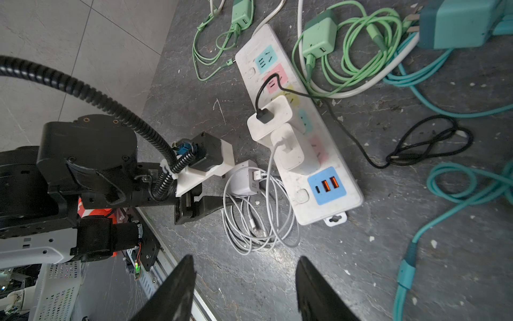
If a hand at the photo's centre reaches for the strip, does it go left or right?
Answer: right
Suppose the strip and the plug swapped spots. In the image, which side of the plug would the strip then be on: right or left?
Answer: left
